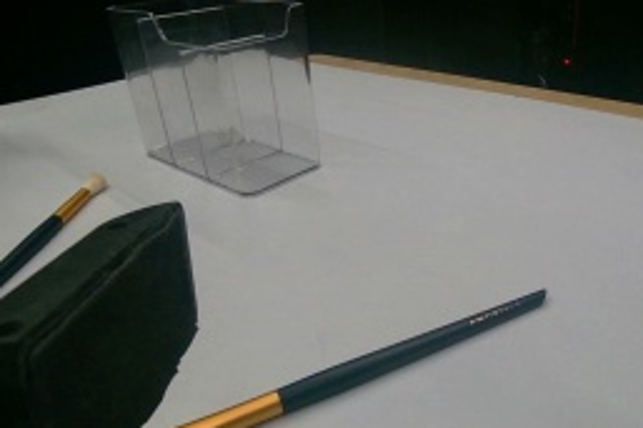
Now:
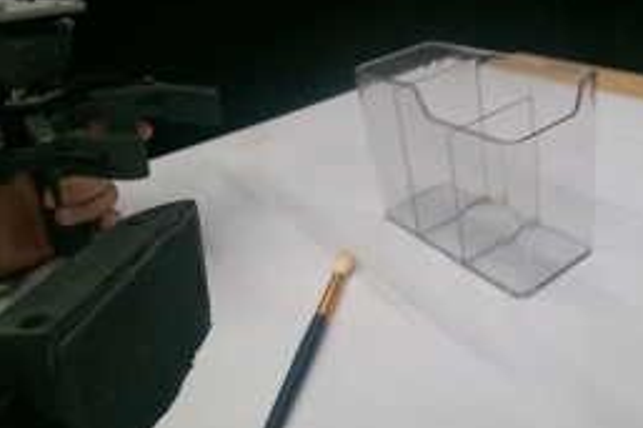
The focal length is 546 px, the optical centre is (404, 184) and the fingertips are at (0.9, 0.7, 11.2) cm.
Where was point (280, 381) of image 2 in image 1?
out of view
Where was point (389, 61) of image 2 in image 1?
[142, 7]
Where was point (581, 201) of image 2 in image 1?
[309, 133]
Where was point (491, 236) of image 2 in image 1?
[235, 161]
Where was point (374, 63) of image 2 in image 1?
[126, 6]
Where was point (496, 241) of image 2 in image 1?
[239, 164]
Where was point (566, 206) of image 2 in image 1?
[302, 139]
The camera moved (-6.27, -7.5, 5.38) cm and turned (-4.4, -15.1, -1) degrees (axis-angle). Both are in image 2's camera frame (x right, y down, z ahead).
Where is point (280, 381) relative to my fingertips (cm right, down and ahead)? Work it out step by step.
Same point in image 1: out of view, so can't triangulate
Estimated depth ≈ 24.7 cm
Right of the camera = (x − centre x) × depth / focal length = (280 − 404) × 24.7 / 546 = -5.6 cm
Down from the camera = (y − centre y) × depth / focal length = (381 − 184) × 24.7 / 546 = 8.9 cm
Offset = (right, down, depth) − fingertips = (-5.6, 8.9, 24.7) − (0.9, 0.7, 11.2) = (-6.5, 8.2, 13.5) cm
Between the fingers? no
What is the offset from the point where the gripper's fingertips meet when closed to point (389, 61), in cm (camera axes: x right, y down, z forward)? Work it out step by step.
Same point in image 1: (142, 7)
Lens distortion: small
With the camera's turn undone = (142, 7) rotated by (4.4, 15.1, 1) degrees = (301, -27)
Shift in x = 301 − 389 = -88 px
Pixels from centre = 301 − 404 = -103 px
Depth = (focal length × move right − pixels from centre × move ahead) / shift = (546 × (-6.27) − (-103) × 5.38) / (-88) = (-3423.42 − (-554.14)) / (-88) = -2869.28 / (-88) = 32.6 cm
Right of the camera = (x − centre x) × depth / focal length = (389 − 404) × 32.6 / 546 = -0.9 cm
Down from the camera = (y − centre y) × depth / focal length = (61 − 184) × 32.6 / 546 = -7.3 cm
Offset = (right, down, depth) − fingertips = (-0.9, -7.3, 32.6) − (0.9, 0.7, 11.2) = (-1.8, -8.0, 21.4) cm
Between the fingers? no
